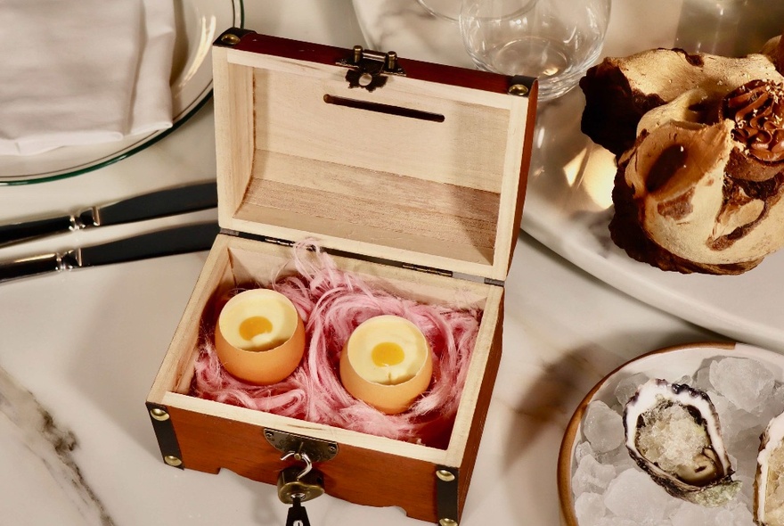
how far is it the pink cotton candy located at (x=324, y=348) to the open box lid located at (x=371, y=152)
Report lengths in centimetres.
10.8 cm
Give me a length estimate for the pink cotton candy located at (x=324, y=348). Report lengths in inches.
5.3 in
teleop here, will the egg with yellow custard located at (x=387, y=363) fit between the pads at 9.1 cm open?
yes
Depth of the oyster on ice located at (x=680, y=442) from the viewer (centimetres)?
62.1 cm
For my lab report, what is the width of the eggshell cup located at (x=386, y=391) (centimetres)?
4.3 cm
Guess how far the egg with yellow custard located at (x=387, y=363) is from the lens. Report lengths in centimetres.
64.4 cm
